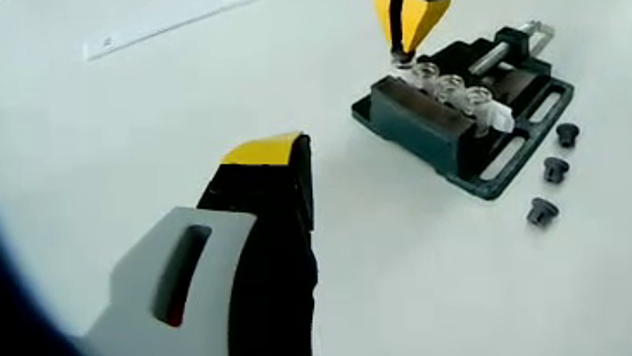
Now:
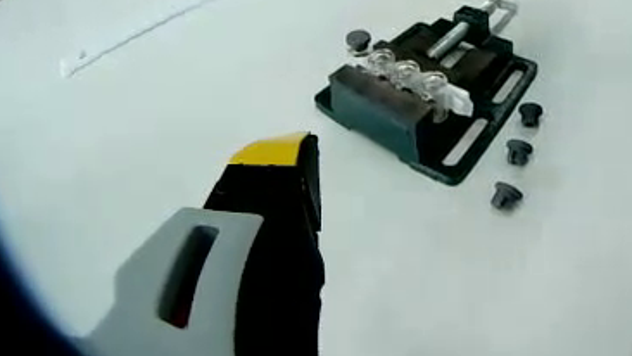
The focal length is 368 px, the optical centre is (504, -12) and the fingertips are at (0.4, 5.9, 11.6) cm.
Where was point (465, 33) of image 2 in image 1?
[505, 53]
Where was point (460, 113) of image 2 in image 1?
[501, 129]
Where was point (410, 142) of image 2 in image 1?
[450, 155]
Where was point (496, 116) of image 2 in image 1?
[533, 135]
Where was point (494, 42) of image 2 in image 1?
[533, 63]
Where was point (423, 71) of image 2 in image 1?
[468, 87]
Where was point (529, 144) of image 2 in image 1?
[566, 163]
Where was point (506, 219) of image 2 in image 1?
[541, 234]
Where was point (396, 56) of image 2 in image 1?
[440, 70]
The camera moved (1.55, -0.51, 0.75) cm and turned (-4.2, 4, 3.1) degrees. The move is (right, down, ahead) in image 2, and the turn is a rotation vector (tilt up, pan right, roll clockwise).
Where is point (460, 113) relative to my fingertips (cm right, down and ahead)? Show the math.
Same point in image 1: (501, 129)
Lens distortion: too large to triangulate
Estimated depth ≈ 24.1 cm
Right of the camera ≈ -3.0 cm
Down from the camera ≈ 8.6 cm
From the fingertips = (right, down, depth) − fingertips = (-3.0, 8.6, 24.1) − (0.4, 5.9, 11.6) = (-3.4, 2.7, 12.5) cm
Between the fingers? no
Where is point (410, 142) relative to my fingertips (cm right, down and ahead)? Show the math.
Same point in image 1: (450, 155)
Lens distortion: too large to triangulate
Estimated depth ≈ 21.6 cm
Right of the camera ≈ -6.1 cm
Down from the camera ≈ 9.9 cm
From the fingertips = (right, down, depth) − fingertips = (-6.1, 9.9, 21.6) − (0.4, 5.9, 11.6) = (-6.5, 4.0, 10.0) cm
Between the fingers? no
